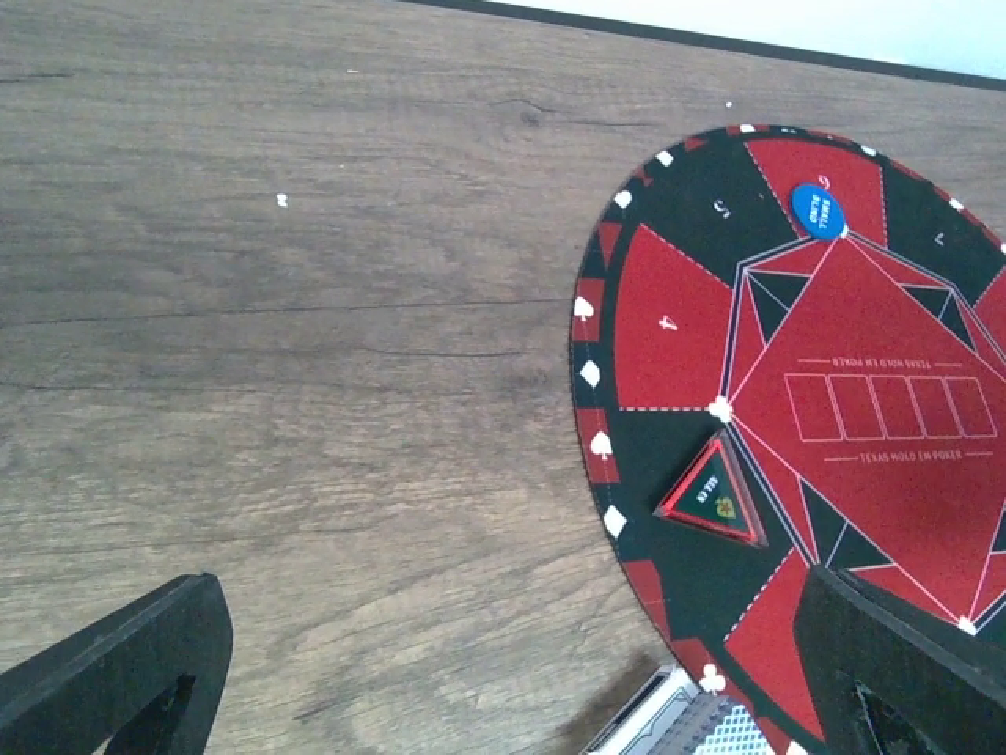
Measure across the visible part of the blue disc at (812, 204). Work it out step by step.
True size: about 4.8 cm
Opposite edges: (797, 187), (838, 235)
Size in pixels = sqrt((838 - 797)^2 + (235 - 187)^2) = 63 px
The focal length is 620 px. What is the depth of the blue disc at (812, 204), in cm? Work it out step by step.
Distance from the camera = focal length * true size / size in pixels = 620 * 4.8 / 63 = 47.2 cm
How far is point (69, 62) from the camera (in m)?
0.324
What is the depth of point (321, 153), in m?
0.354
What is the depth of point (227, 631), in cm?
9.6
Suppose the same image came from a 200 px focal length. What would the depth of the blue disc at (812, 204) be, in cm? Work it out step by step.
Distance from the camera = focal length * true size / size in pixels = 200 * 4.8 / 63 = 15.2 cm
